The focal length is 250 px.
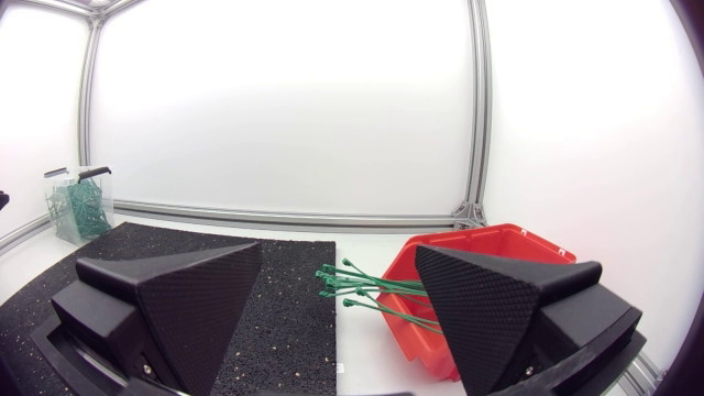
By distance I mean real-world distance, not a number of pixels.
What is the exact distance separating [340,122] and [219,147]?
12.72 inches

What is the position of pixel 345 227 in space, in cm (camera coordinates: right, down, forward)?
(1.0, 10.3, 61.1)

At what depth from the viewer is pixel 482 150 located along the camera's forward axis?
1.890ft

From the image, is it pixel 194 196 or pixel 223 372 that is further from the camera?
pixel 194 196

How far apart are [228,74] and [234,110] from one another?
0.333 feet

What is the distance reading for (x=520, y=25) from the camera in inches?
14.17

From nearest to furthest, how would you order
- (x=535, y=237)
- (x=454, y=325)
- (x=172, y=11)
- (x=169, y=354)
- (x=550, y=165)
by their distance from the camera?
(x=169, y=354) → (x=454, y=325) → (x=535, y=237) → (x=550, y=165) → (x=172, y=11)

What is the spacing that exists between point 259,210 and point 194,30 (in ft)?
1.828

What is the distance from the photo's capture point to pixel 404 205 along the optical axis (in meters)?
0.645

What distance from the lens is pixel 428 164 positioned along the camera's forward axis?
62.3 centimetres

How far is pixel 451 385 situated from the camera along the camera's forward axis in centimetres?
18.4

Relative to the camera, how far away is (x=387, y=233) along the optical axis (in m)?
0.608

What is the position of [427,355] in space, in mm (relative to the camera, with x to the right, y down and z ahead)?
(75, 149, 172)

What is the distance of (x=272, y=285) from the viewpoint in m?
0.356

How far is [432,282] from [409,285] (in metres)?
0.212

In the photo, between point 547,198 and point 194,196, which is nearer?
point 547,198

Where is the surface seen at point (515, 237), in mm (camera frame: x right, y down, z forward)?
(262, 78, 306)

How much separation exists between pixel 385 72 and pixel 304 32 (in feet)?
0.750

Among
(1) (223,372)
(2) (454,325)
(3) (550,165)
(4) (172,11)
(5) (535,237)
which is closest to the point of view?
(2) (454,325)

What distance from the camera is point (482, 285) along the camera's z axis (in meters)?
0.057

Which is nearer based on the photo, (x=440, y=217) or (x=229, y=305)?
(x=229, y=305)

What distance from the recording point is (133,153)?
0.590 m

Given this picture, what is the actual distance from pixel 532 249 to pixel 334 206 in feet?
1.550
